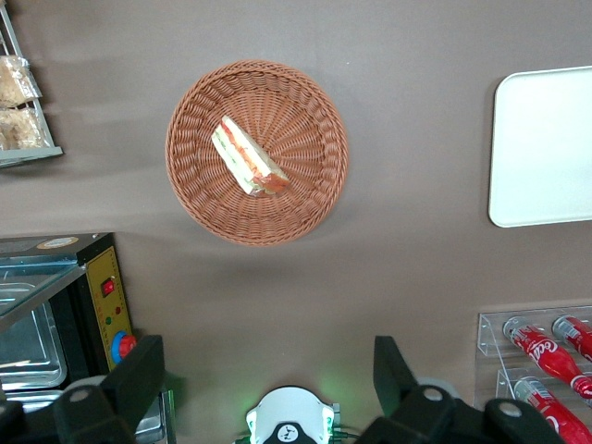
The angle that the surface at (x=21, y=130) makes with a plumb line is 78°.
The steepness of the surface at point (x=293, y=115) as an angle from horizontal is 1°.
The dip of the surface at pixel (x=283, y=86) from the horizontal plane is 58°.
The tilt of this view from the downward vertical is 15°.
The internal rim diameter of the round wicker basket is 27.4 cm.
